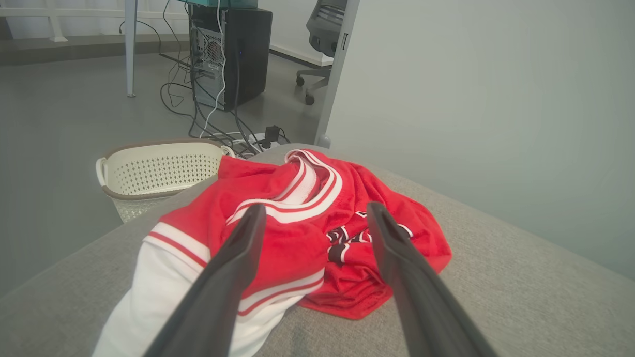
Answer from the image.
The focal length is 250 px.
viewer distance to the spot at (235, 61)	124.1 centimetres
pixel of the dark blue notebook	Can't see any dark blue notebook
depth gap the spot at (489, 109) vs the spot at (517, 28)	7.4 centimetres
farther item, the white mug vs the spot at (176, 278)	Not in frame
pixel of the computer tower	(238, 52)
